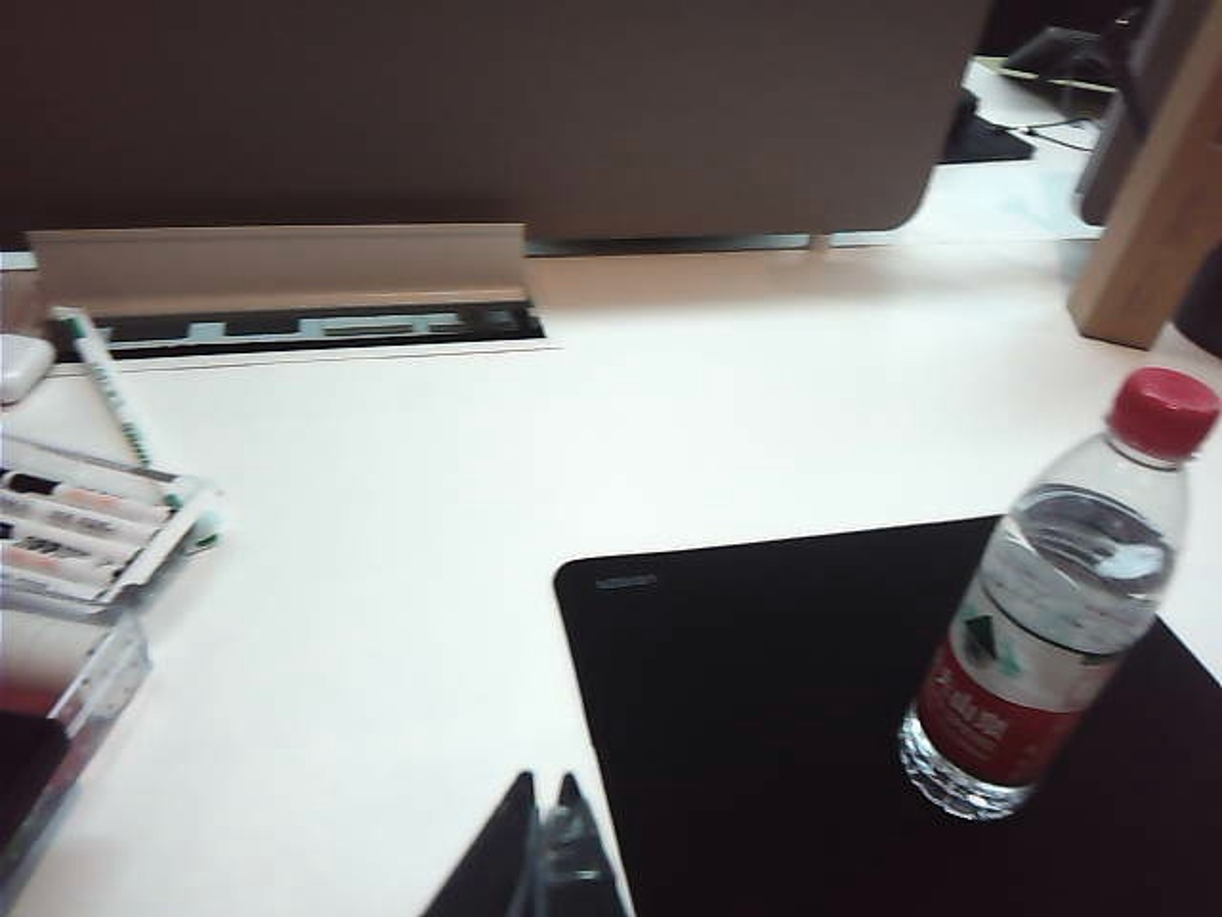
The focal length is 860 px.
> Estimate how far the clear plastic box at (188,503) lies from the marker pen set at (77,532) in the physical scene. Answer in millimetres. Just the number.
59
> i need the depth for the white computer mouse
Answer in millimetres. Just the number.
562
